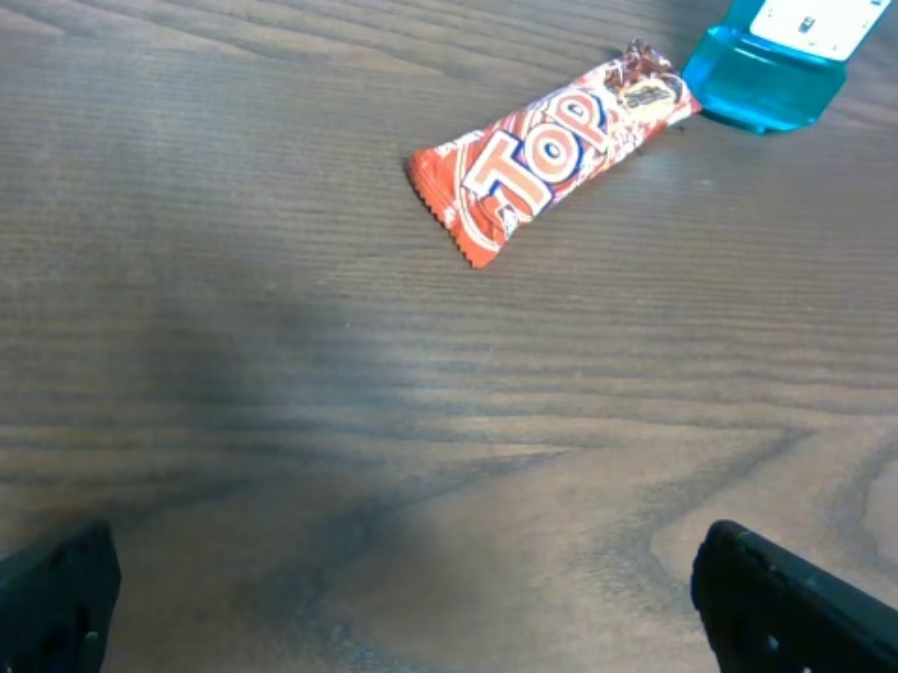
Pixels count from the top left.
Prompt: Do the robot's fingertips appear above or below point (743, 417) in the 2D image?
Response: below

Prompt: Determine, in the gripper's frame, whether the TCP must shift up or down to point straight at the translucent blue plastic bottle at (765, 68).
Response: up

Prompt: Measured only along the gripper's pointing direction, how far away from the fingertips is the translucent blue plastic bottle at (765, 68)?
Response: around 25.7 cm

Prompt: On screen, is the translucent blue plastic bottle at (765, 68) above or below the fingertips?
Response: above

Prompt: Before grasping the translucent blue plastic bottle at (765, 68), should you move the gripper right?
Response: yep

